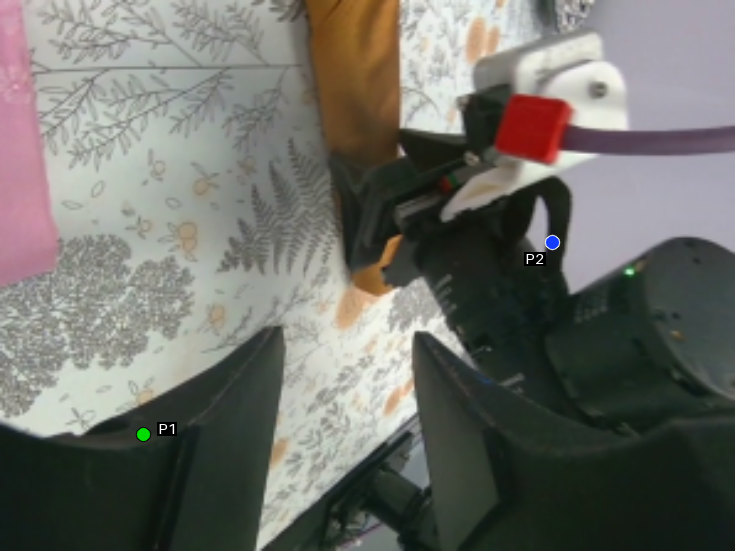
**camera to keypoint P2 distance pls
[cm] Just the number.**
21.1

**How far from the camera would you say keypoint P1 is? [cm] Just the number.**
6.7

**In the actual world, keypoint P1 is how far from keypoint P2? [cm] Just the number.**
18.7

